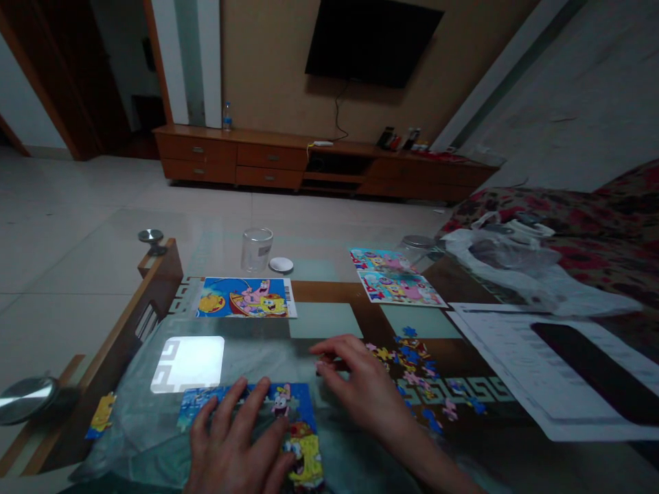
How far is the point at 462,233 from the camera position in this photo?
2.373 feet

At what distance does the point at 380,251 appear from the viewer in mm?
608

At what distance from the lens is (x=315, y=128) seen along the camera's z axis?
1550mm

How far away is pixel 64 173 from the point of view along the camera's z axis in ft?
3.619

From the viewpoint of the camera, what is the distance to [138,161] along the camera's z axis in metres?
1.502

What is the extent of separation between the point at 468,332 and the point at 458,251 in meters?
0.293

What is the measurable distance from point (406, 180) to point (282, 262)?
168.0 cm

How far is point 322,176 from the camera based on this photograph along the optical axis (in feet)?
5.241

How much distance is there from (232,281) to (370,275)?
296mm

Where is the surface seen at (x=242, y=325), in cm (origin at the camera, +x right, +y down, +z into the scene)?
(-17.4, 21.3, 40.8)

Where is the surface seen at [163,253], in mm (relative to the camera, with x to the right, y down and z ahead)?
(-417, 23, 460)

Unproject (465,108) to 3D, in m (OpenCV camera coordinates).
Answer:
(0.924, -1.303, 1.801)

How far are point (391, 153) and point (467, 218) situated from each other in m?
1.029

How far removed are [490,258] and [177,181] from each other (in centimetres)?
175.5

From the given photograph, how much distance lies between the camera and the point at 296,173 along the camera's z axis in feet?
4.959

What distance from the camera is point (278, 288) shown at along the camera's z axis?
1.295ft

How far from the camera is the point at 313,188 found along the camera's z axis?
5.424ft
